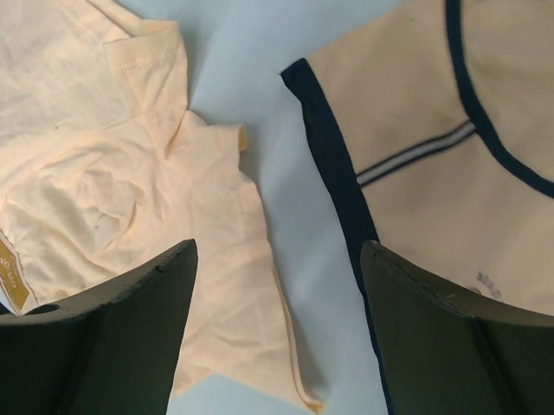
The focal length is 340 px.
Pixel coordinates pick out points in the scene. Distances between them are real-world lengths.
Straight-line distance, point (x=86, y=163) to point (x=343, y=284): 199 millimeters.
From point (x=401, y=94) to point (x=223, y=155) it is 109 millimeters.
Looking through the camera, point (x=401, y=94) is about 181 millimeters away.
For point (x=223, y=155) versus point (x=157, y=296), the deeper object is point (x=223, y=155).
The camera sees point (x=86, y=163) at a depth of 246 millimeters.
The depth of point (x=209, y=365) is 224 millimeters.
In this image, the depth of point (x=343, y=284) is roughly 199 millimeters.
The distance of point (x=157, y=296) from point (x=209, y=365) is about 145 millimeters.
